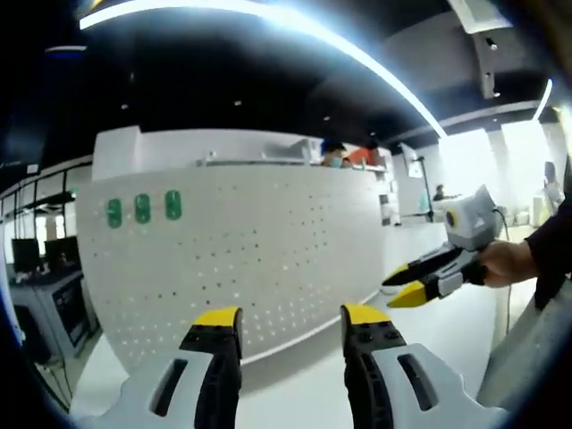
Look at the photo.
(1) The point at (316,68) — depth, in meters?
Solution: 1.9 metres
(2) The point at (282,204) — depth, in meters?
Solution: 0.4 metres
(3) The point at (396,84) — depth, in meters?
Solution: 1.8 metres
